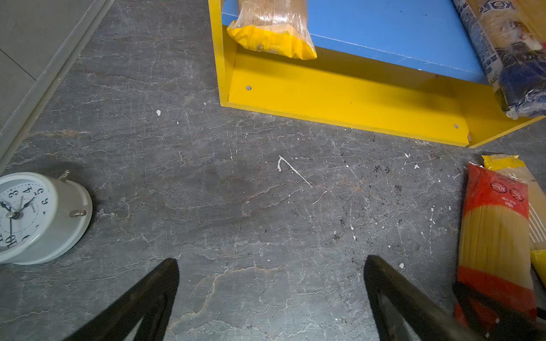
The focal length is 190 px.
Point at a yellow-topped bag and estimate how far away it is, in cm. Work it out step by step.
Location: (270, 26)
Edges: (227, 29), (307, 29)
Size in the image = 307 - 227 = 80 px
Physical size ~ 6.8 cm
Depth = focal length * physical size / size in the image = 190 * 6.8 / 80 = 16.1 cm
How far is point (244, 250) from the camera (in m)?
0.248
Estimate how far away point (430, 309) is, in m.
0.061
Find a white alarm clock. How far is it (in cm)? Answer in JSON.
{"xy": [46, 209], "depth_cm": 18.8}
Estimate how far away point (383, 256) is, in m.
0.275
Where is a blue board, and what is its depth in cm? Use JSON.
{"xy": [412, 33], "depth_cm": 24.6}
